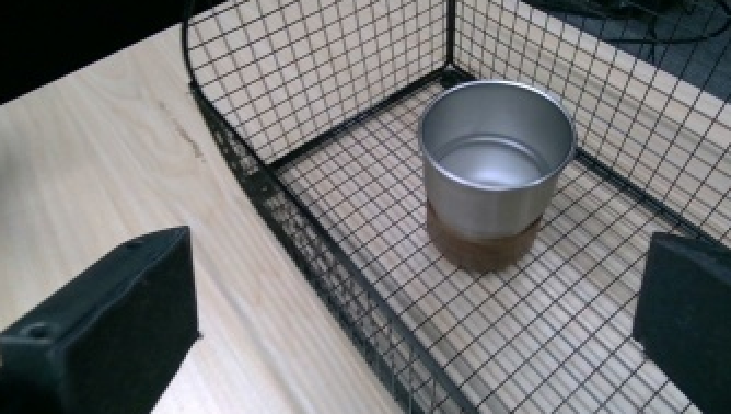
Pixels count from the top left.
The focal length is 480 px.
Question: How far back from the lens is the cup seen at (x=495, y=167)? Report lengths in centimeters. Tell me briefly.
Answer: Close to 28.4 cm.

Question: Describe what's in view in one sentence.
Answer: A silver cup with a brown lower band sits in a black wire mesh basket on a light wood surface, with two dark gripper fingers at the left and right edges.

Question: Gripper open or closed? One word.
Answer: Open

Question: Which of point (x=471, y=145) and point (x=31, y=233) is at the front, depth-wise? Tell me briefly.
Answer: Point (x=471, y=145), it seems.

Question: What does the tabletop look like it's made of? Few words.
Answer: Light-coloured wood

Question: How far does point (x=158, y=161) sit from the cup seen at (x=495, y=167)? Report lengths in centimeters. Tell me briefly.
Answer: Close to 26.7 cm.

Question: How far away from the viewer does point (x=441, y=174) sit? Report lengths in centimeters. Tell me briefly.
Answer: I'd say 22.8 cm.

